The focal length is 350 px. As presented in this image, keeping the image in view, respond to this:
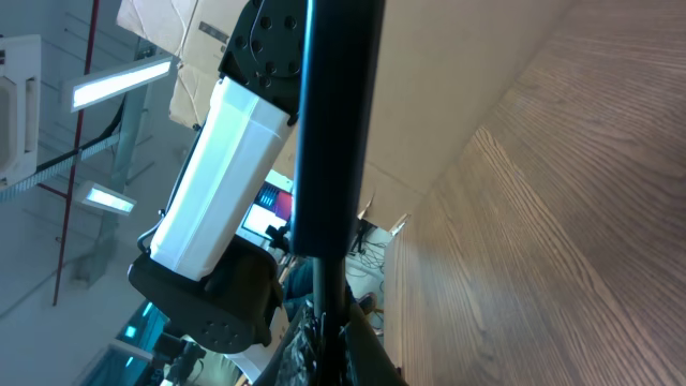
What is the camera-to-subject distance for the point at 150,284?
0.954 feet

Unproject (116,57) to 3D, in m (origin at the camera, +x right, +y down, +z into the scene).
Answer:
(-2.370, -1.422, 3.642)

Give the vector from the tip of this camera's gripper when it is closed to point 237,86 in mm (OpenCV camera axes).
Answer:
(-63, -100, 119)

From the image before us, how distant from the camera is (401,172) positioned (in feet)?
2.933

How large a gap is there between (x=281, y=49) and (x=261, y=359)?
11.37 inches

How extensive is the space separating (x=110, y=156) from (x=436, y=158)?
483.8 centimetres

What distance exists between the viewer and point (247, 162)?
24.0 cm

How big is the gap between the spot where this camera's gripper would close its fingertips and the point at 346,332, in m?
0.023

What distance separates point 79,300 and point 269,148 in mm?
6117

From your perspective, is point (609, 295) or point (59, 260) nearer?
point (609, 295)

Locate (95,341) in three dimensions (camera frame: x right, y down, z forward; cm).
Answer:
(-339.8, 208.4, 478.3)

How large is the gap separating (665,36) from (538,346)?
1.276 feet

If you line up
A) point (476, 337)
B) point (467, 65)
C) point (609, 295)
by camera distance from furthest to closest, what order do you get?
point (467, 65)
point (476, 337)
point (609, 295)

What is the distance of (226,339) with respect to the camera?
315 millimetres

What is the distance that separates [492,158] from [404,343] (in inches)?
15.40

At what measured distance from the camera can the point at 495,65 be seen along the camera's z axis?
743 millimetres

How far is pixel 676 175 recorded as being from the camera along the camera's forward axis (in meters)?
0.308

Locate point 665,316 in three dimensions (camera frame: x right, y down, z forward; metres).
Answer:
(0.253, 0.098, 0.269)

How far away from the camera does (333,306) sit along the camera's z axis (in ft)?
0.255

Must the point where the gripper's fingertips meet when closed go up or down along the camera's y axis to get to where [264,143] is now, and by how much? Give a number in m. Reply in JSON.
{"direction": "up", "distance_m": 0.067}

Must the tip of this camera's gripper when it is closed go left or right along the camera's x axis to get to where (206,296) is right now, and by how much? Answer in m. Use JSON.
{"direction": "left", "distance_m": 0.116}

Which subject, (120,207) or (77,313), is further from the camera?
(77,313)

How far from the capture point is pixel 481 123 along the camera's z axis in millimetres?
789

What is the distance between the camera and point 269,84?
0.689ft

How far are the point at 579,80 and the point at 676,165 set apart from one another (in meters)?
0.264

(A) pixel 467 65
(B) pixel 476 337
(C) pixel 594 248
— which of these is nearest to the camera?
(C) pixel 594 248

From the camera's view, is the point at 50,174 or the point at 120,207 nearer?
the point at 50,174
